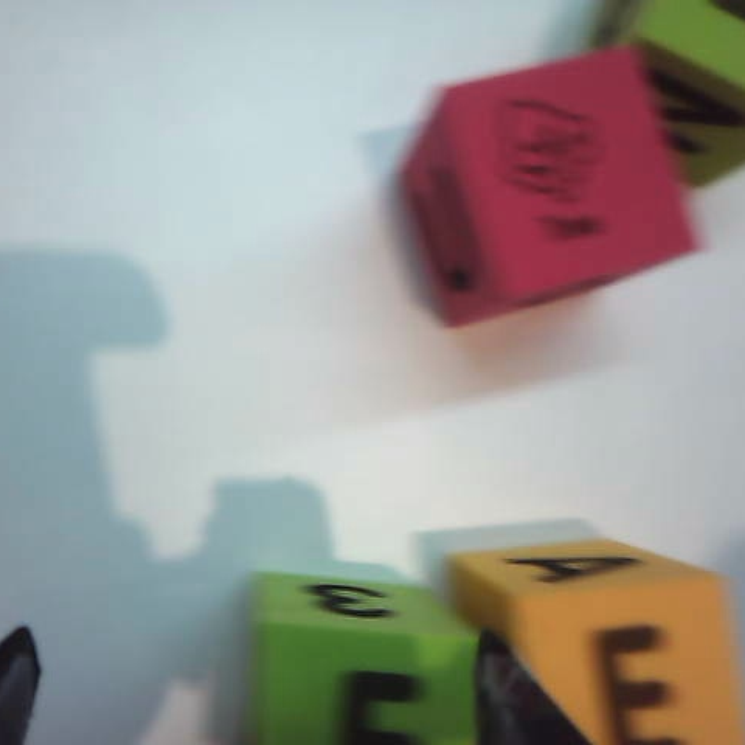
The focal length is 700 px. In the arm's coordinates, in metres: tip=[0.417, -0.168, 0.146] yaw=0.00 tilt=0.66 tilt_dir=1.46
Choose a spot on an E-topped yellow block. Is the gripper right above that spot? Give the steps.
E-topped yellow block: pixel (620, 627)
Where the gripper would land: (256, 562)
Error right in the image ≈ 0.082 m
Error up in the image ≈ -0.008 m
Image right, in the arm's axes = (cos(yaw), sin(yaw)) = (cos(0.00), sin(0.00)) = (1.000, 0.000)
Image up, in the arm's axes = (-sin(yaw), cos(yaw)) = (0.000, 1.000)
Move = error right * image right + error up * image up = 0.082 * (1.000, 0.000) + (-0.008) * (0.000, 1.000) = (0.082, -0.008) m
Target = tip + move = (0.417, -0.168) + (0.082, -0.008) = (0.499, -0.176) m
Length of the move = sqrt(0.082^2 + (-0.008)^2) = 0.082 m
Lined up (within 0.02 m)? 0.082 >= 0.02, so no
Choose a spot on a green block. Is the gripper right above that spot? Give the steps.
Green block: pixel (357, 660)
Where the gripper would land: (256, 562)
Error right in the image ≈ 0.023 m
Error up in the image ≈ -0.015 m
Image right, in the arm's axes = (cos(yaw), sin(yaw)) = (cos(0.00), sin(0.00)) = (1.000, 0.000)
Image up, in the arm's axes = (-sin(yaw), cos(yaw)) = (0.000, 1.000)
Move = error right * image right + error up * image up = 0.023 * (1.000, 0.000) + (-0.015) * (0.000, 1.000) = (0.023, -0.015) m
Target = tip + move = (0.417, -0.168) + (0.023, -0.015) = (0.440, -0.183) m
Length of the move = sqrt(0.023^2 + (-0.015)^2) = 0.027 m
Lined up (within 0.02 m)? 0.027 >= 0.02, so no
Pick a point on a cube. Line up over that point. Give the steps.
Cube: pixel (544, 193)
Where the gripper would land: (256, 562)
Error right in the image ≈ 0.063 m
Error up in the image ≈ 0.089 m
Image right, in the arm's axes = (cos(yaw), sin(yaw)) = (cos(0.00), sin(0.00)) = (1.000, 0.000)
Image up, in the arm's axes = (-sin(yaw), cos(yaw)) = (0.000, 1.000)
Move = error right * image right + error up * image up = 0.063 * (1.000, 0.000) + 0.089 * (0.000, 1.000) = (0.063, 0.089) m
Target = tip + move = (0.417, -0.168) + (0.063, 0.089) = (0.480, -0.079) m
Length of the move = sqrt(0.063^2 + 0.089^2) = 0.109 m
Lined up before the move (within 0.02 m)? 0.109 >= 0.02, so no
